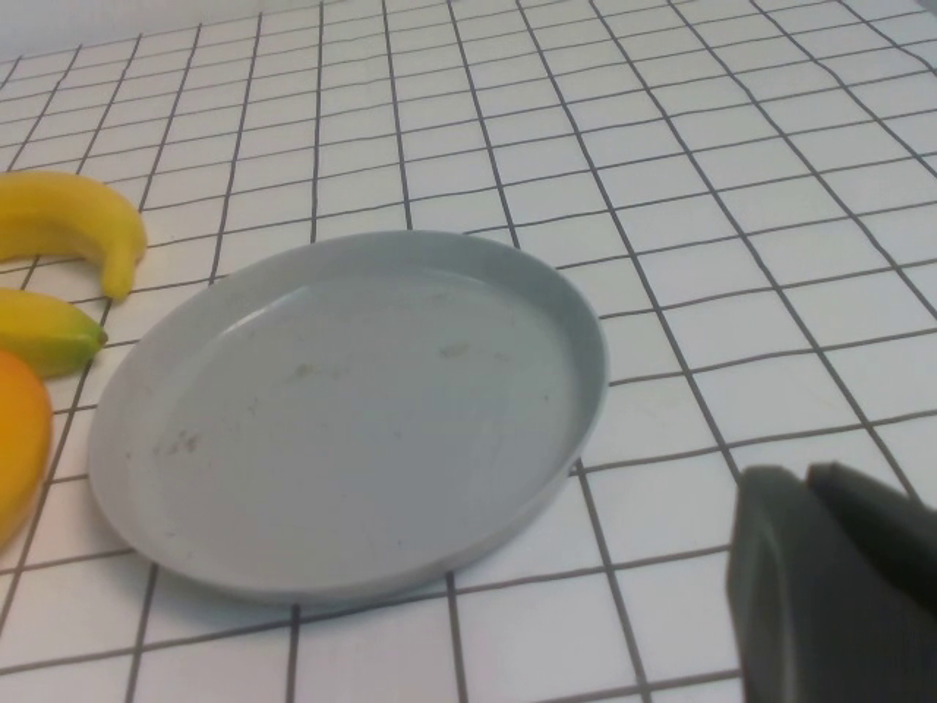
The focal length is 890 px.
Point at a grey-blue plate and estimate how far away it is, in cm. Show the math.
Pixel: (353, 412)
Endpoints: (104, 517), (598, 319)
Span in pixels = √((598 - 104)² + (517 - 319)²) = 532 px
Real span ≈ 18.8 cm
Distance from the camera = focal length × real span / span in pixels = 890 × 18.8 / 532 = 31.5 cm
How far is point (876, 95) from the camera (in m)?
0.465
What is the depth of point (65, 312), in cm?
37.4
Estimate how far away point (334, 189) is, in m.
0.476
